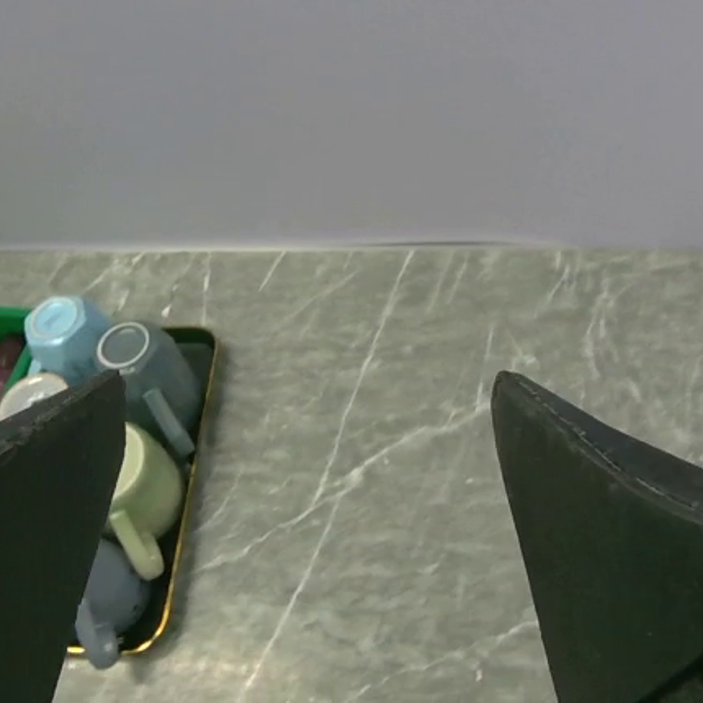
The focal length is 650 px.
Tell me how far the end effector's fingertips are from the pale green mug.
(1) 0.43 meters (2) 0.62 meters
(1) 0.43 meters
